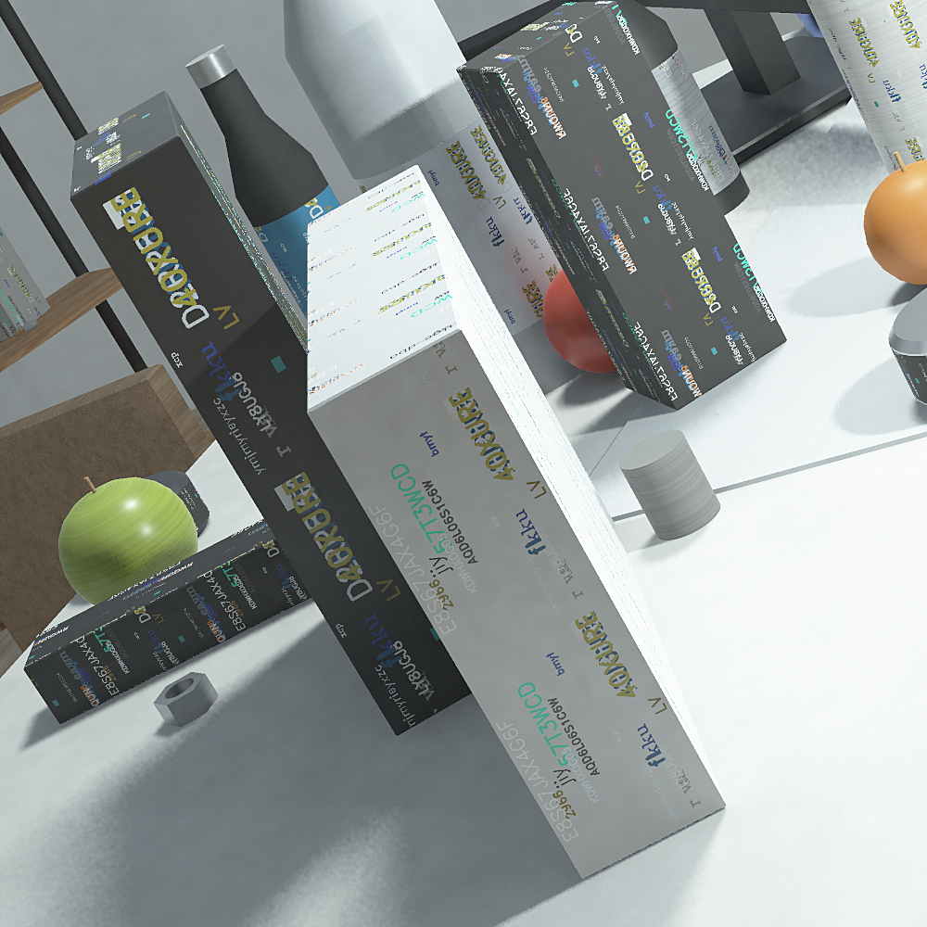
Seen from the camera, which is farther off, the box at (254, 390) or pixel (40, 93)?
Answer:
Pixel (40, 93)
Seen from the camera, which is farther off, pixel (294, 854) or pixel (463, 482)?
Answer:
Pixel (294, 854)
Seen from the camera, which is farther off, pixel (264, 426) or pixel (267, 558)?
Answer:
Pixel (267, 558)
